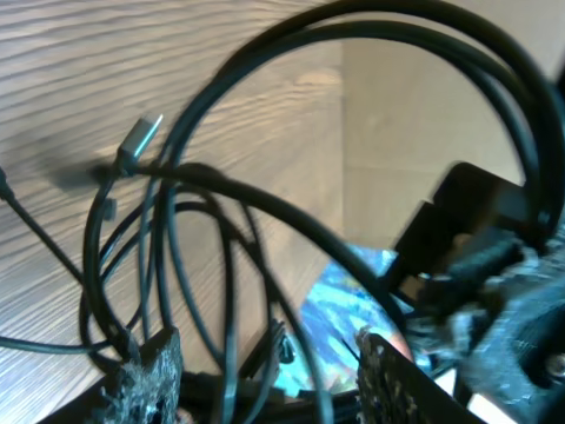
Prompt: So how far is the surface at x=11, y=398 from the surface at x=547, y=388? Use a full sentence.
Response: The surface at x=11, y=398 and the surface at x=547, y=388 are 30.7 cm apart.

Prompt: So how far is the surface at x=211, y=113 from the surface at x=504, y=330? Use a full sentence.
Response: The surface at x=211, y=113 and the surface at x=504, y=330 are 38.1 cm apart.

Prompt: So how far is the surface at x=353, y=238 from the surface at x=363, y=120? Use a full sentence.
Response: The surface at x=353, y=238 and the surface at x=363, y=120 are 30.2 cm apart.

Prompt: the depth at the surface at x=364, y=358? Use a full sentence.
Response: The estimated depth of the surface at x=364, y=358 from the camera is 8.9 cm.

Prompt: At what distance from the camera does the surface at x=363, y=120 appear? Use a full sentence.
Response: From the viewpoint of this photo, the surface at x=363, y=120 is 85.3 cm away.

Prompt: I'd like to know which is nearer the camera: the surface at x=211, y=113 or the surface at x=11, y=398. Use a full sentence.
Response: Checking the surface at x=211, y=113 against the surface at x=11, y=398, the one with less depth is the surface at x=11, y=398.

Prompt: The surface at x=504, y=330 vs the surface at x=547, y=388, which is nearer the lens? Use a full sentence.
Response: Measured from the camera, the closer of the surface at x=504, y=330 and the surface at x=547, y=388 is the surface at x=504, y=330.

